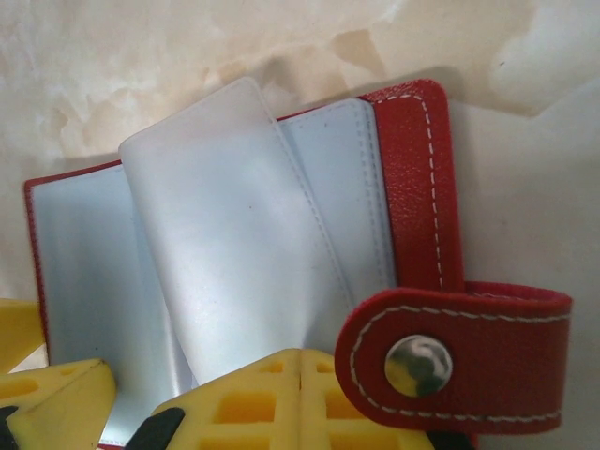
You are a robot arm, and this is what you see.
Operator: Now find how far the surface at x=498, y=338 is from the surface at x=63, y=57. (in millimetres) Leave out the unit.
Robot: 178
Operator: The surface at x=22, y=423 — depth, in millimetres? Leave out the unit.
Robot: 88
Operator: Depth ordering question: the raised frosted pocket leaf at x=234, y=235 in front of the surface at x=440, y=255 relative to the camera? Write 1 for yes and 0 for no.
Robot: 0
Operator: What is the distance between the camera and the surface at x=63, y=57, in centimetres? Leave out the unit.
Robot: 14.8
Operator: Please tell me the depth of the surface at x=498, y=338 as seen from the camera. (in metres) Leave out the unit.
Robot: 0.054
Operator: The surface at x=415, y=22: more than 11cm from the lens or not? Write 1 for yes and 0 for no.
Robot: 0
